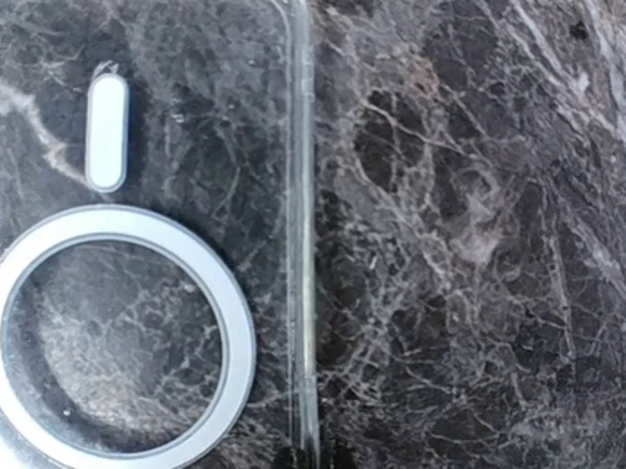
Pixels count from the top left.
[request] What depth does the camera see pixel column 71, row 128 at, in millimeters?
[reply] 91 millimeters.
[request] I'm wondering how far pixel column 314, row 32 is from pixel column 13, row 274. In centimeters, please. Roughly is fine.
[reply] 8 centimeters.
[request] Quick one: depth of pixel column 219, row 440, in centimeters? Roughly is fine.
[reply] 10 centimeters.
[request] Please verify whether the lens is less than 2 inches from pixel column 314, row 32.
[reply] No.
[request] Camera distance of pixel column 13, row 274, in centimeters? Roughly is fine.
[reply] 9 centimeters.
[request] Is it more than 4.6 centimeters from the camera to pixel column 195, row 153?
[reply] Yes.
